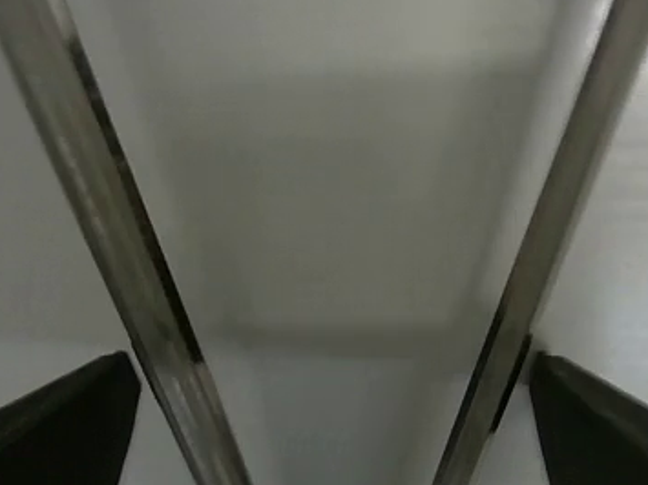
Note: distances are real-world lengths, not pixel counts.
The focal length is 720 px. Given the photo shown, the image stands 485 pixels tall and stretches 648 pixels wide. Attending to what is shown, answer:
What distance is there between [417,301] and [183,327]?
0.161 ft

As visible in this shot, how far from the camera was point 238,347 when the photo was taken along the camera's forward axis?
0.494ft

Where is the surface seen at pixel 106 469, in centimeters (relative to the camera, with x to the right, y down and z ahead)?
(-4.1, 4.3, 13.5)

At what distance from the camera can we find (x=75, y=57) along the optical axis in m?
0.133

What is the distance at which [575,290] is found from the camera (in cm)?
13.6

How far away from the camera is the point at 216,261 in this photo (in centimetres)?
14.4

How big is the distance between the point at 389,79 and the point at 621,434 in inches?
2.75

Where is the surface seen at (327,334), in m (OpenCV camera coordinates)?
(0.001, 0.019, 0.147)

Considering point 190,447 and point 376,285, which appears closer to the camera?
point 376,285

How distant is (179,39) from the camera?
0.129m

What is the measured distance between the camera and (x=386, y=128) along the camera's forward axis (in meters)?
0.130

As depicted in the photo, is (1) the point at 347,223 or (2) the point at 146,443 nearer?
(1) the point at 347,223

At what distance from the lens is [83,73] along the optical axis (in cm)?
13.4

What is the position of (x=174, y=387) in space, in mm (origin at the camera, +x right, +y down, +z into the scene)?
(-33, 32, 156)

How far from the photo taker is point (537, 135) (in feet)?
0.415

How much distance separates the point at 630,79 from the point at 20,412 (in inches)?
4.46

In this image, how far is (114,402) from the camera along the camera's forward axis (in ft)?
0.456

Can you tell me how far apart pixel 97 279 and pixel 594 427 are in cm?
10.0

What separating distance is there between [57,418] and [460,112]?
0.085 m

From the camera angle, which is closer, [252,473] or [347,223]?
[347,223]

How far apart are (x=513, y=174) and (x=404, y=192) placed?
20 mm
